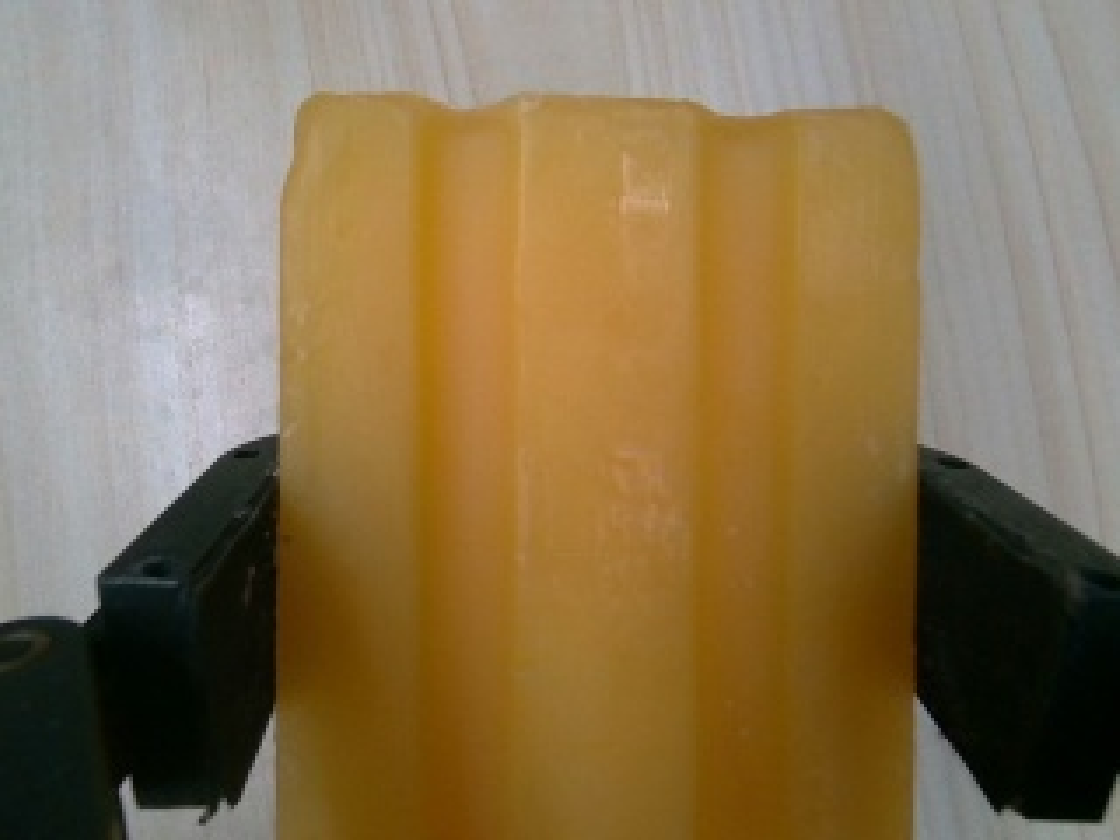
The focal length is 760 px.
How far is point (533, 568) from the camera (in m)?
0.076
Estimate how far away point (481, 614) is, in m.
0.076
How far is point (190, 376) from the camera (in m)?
0.177
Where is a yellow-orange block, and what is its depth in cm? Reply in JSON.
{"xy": [593, 456], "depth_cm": 7.6}
